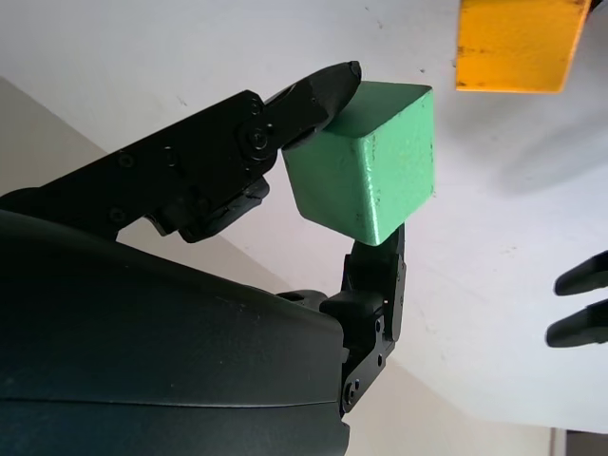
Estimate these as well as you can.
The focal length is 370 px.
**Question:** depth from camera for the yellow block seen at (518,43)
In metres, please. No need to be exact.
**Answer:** 0.17 metres.

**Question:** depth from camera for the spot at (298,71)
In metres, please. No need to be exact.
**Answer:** 0.34 metres.

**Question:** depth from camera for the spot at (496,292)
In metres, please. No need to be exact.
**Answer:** 0.44 metres.

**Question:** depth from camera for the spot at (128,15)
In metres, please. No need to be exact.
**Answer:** 0.37 metres.

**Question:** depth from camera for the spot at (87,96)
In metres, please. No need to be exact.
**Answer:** 0.51 metres.

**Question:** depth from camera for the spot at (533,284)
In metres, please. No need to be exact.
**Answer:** 0.40 metres.

